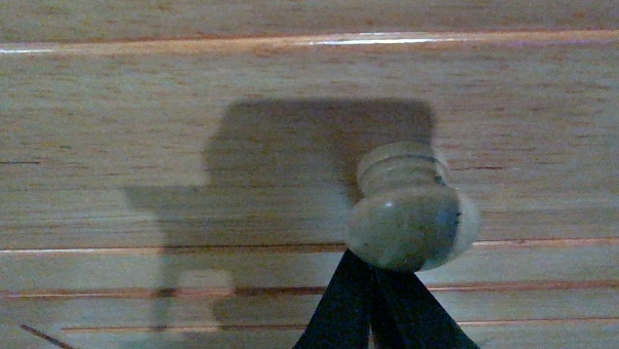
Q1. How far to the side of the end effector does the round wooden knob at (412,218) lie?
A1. Right: 0.6 cm.

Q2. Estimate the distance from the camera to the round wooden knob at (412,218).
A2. 7.2 cm.

